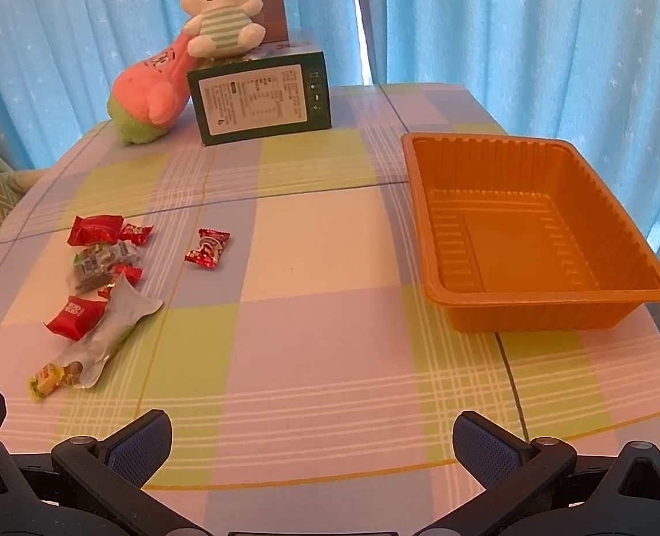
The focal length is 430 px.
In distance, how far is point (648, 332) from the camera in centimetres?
32.0

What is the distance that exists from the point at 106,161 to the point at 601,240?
0.735 m

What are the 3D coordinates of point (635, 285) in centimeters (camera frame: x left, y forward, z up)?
(-26.9, 31.3, -0.8)

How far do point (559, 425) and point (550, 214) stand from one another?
274 millimetres

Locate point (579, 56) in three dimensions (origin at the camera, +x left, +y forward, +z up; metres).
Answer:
(-0.532, 0.738, 0.465)

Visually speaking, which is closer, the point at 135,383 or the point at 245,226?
the point at 135,383

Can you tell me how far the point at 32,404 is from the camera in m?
0.311

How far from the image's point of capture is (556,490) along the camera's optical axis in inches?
2.81

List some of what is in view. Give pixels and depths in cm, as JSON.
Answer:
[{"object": "empty orange tray", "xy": [539, 309], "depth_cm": 29.5}]

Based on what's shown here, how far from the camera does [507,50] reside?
782 millimetres

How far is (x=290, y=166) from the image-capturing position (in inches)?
22.51

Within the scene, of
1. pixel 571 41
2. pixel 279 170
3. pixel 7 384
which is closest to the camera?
pixel 7 384

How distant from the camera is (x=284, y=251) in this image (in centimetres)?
43.9

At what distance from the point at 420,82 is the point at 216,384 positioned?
2.441 feet

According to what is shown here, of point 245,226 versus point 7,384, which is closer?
point 7,384

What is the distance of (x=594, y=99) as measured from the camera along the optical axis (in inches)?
31.15

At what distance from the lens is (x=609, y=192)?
373 mm

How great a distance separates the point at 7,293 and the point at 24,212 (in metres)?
0.214
